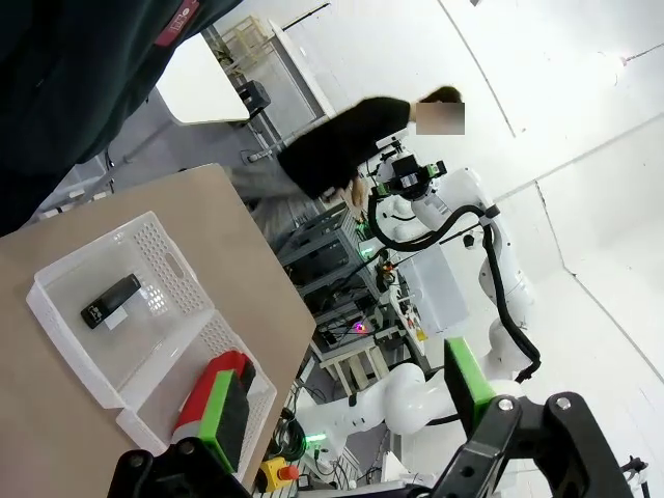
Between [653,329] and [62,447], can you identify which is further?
[653,329]

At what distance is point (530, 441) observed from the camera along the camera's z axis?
0.291 ft

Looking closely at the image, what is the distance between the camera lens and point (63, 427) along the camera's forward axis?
0.361 meters

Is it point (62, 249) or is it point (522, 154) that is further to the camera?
point (522, 154)

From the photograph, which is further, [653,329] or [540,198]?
[540,198]

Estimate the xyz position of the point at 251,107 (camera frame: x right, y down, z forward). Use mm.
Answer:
(-829, -1507, 3597)

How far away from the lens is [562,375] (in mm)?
2736

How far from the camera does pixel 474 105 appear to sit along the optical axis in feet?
12.462

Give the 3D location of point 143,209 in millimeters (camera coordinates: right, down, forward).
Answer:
(-384, -93, 697)

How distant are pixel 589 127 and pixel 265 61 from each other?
13.111 feet

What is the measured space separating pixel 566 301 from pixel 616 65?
8.536 feet

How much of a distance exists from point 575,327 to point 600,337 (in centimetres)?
38.0

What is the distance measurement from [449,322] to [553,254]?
2.712m

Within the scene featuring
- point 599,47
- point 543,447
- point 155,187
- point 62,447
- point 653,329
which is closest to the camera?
point 543,447

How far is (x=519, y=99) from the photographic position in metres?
3.647

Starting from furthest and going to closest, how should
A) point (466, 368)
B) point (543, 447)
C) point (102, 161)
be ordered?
point (102, 161)
point (466, 368)
point (543, 447)

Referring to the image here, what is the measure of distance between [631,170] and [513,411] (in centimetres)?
515.7

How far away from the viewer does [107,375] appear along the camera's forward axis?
465 mm

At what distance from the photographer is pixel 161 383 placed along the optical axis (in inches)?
21.91

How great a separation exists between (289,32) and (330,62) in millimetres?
627

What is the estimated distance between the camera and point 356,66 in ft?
12.741

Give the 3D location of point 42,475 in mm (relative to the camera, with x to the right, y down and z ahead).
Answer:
(-351, 267, 295)

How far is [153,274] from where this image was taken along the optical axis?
2.117 feet
